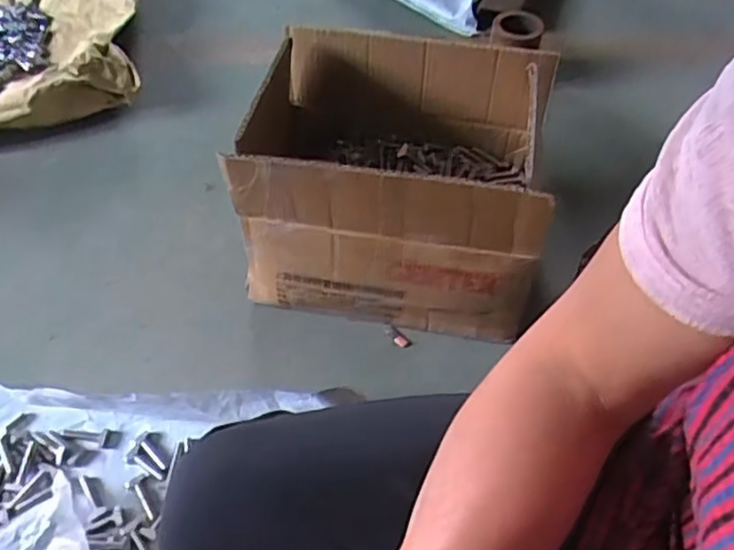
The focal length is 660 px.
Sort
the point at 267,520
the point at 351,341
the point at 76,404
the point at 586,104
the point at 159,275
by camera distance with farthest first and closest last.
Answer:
the point at 586,104, the point at 159,275, the point at 351,341, the point at 76,404, the point at 267,520

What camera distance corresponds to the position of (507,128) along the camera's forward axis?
2.773 feet

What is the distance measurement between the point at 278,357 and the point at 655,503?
0.533m

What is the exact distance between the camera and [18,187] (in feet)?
3.374

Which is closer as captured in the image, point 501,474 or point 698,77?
point 501,474

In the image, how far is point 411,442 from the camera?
42.1cm

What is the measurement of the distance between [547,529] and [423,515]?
64mm

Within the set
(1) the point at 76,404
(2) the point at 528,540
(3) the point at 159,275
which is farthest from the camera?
(3) the point at 159,275

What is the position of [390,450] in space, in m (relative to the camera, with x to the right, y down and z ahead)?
(0.014, 0.110, 0.415)

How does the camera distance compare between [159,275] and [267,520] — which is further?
[159,275]

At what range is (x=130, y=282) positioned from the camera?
95.5 centimetres

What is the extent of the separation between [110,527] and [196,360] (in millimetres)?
219

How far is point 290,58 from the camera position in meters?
0.789

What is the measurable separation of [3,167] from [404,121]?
0.646m

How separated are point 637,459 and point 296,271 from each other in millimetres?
476

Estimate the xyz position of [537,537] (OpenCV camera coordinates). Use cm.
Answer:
(8.8, 13.5, 34.1)

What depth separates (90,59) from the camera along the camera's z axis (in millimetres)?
1047

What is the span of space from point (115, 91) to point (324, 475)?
0.879m

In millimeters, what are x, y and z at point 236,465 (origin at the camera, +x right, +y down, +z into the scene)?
(-81, 119, 413)

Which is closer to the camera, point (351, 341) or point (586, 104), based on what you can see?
point (351, 341)

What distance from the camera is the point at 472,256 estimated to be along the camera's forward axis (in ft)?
2.361

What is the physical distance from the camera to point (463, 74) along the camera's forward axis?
30.47 inches

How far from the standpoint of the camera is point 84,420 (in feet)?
2.563
